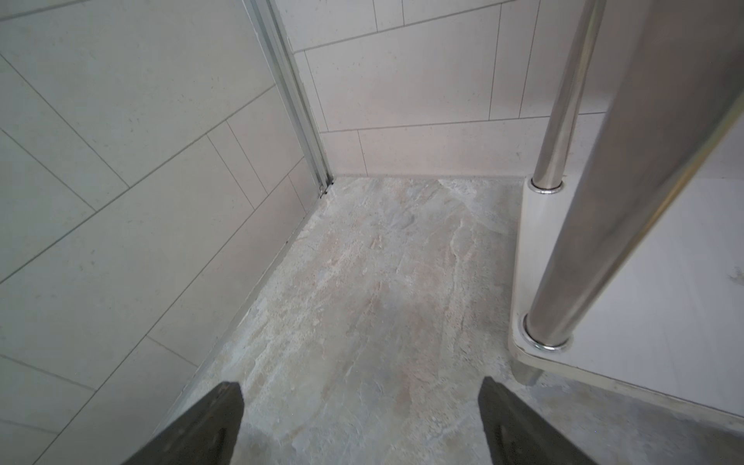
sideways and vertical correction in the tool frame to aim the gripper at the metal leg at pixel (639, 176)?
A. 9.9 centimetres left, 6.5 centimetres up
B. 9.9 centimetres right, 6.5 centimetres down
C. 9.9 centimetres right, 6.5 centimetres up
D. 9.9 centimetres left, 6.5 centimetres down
C. 9.9 centimetres right, 6.5 centimetres up
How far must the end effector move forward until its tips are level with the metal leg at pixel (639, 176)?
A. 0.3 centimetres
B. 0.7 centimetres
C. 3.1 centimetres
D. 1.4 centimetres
C. 3.1 centimetres
